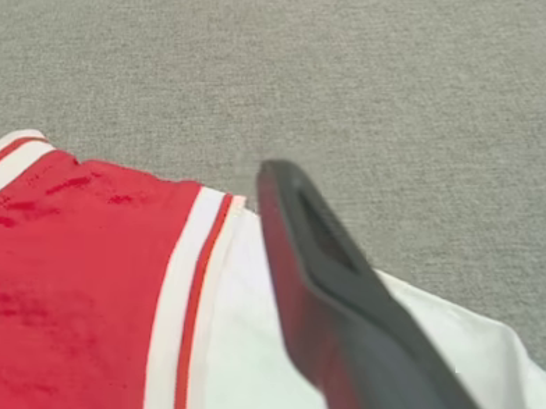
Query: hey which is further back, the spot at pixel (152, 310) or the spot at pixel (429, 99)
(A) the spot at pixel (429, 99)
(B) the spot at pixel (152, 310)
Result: (A)
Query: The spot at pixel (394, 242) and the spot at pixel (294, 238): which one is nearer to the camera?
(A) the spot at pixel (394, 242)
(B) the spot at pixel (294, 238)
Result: (B)
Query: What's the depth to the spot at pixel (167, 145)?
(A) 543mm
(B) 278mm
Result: (B)
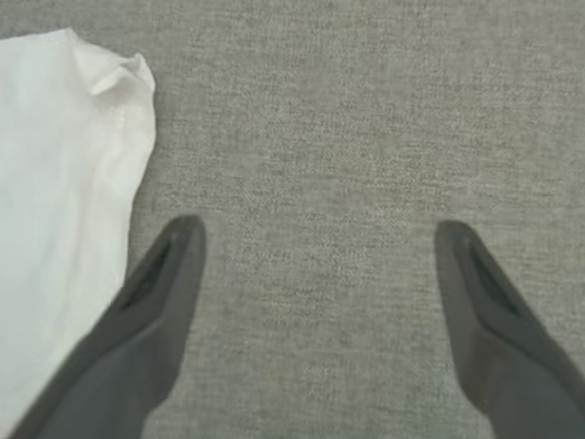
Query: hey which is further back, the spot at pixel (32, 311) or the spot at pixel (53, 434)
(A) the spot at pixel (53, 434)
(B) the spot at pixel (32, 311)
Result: (B)
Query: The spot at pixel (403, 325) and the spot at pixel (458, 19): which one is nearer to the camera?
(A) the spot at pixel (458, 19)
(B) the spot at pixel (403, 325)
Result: (B)
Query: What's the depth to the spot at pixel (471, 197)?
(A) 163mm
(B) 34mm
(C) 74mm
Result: (A)
